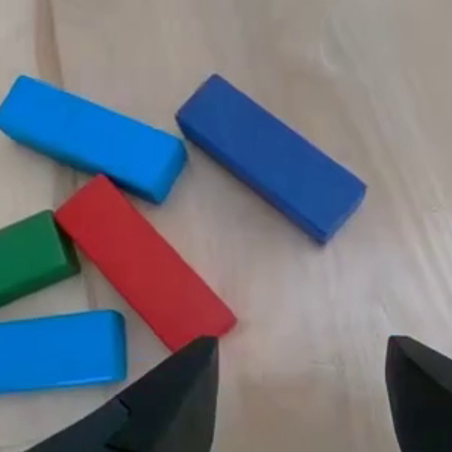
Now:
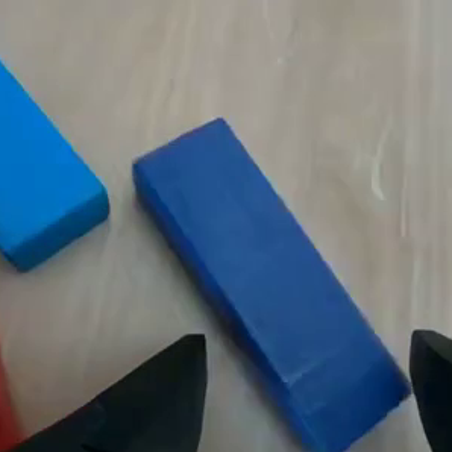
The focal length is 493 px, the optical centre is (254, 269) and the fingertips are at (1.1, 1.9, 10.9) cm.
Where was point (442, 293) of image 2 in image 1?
[399, 120]
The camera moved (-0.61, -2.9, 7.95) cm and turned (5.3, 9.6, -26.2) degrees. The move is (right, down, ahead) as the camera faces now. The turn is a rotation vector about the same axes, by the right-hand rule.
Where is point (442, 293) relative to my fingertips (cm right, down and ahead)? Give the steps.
In image 1: (399, 120)
Lens distortion: small
Corrected for the turn = (399, 120) rotated by (-5.3, -9.6, 26.2) degrees = (351, 228)
Parallax in x = 351 − 442 = -91 px
Pixels from centre = 351 − 254 = 97 px
Depth = (focal length × move right − pixels from centre × move ahead) ÷ parallax = (493 × (-0.61) − 97 × 7.95) ÷ (-91) = (-300.73 − 771.15) ÷ (-91) = -1071.88 ÷ (-91) = 11.8 cm
Right of the camera = (x − centre x) × depth ÷ focal length = (442 − 254) × 11.8 ÷ 493 = 4.5 cm
Down from the camera = (y − centre y) × depth ÷ focal length = (293 − 269) × 11.8 ÷ 493 = 0.6 cm
Offset = (right, down, depth) − fingertips = (4.5, 0.6, 11.8) − (1.1, 1.9, 10.9) = (3.4, -1.3, 0.9) cm
Between the fingers? maybe
